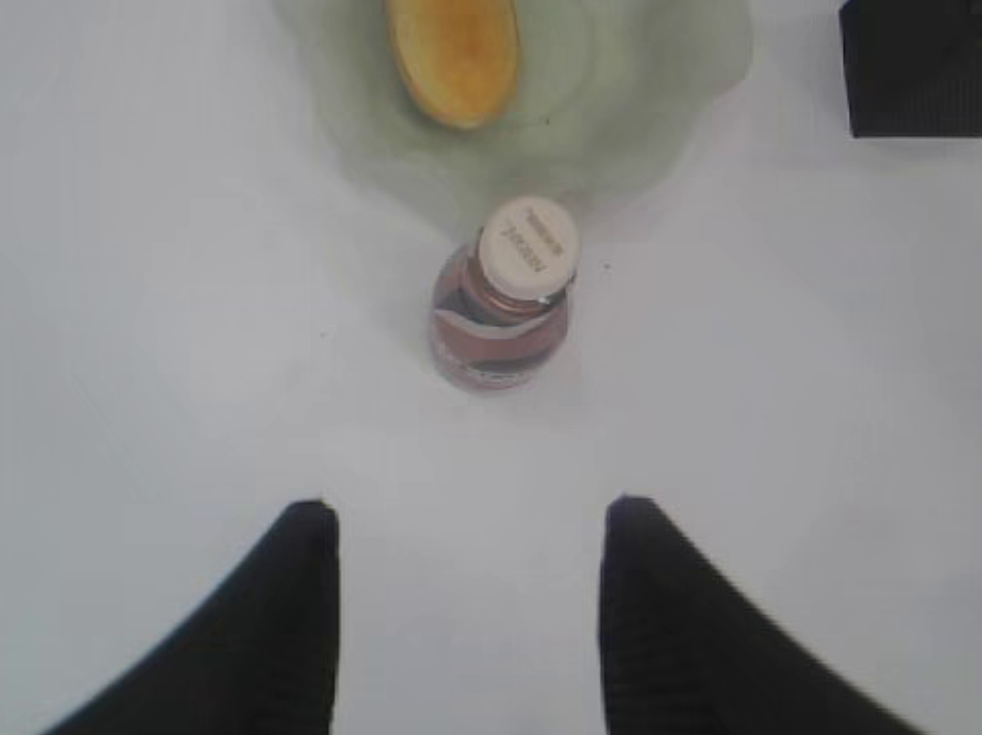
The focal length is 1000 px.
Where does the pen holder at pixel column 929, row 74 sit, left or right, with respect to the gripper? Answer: right
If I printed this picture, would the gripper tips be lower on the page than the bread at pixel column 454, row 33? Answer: Yes.
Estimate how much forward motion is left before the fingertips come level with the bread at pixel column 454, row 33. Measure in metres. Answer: Approx. 0.353 m.
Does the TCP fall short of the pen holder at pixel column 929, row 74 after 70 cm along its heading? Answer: no
